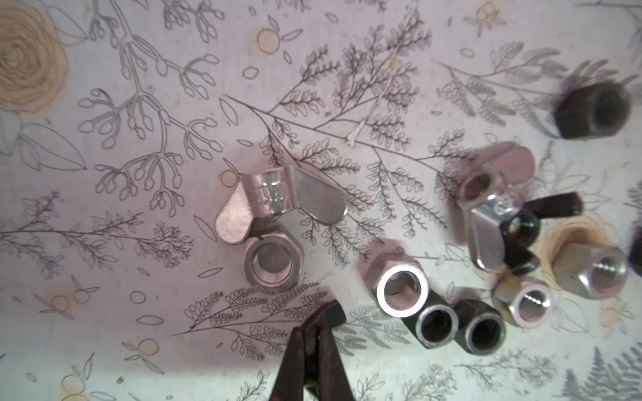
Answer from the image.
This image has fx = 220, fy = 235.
(1) How wide is the hex nut seen at (273, 259) from the gripper's point of view?
Solution: Somewhere near 2.3 cm.
(2) In the actual world, the silver metal wing nut seen at (282, 189) is how far from the black nut seen at (578, 120)?
Solution: Roughly 13.2 cm in a straight line.
